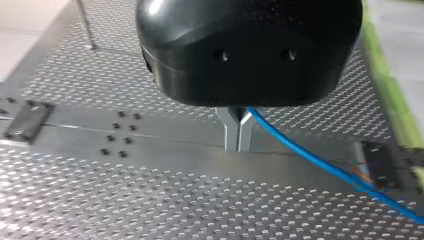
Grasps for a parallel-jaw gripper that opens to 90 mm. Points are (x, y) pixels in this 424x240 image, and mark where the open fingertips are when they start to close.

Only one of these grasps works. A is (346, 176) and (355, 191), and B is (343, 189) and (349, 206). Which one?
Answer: A

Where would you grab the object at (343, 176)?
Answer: [[344, 197], [349, 169]]

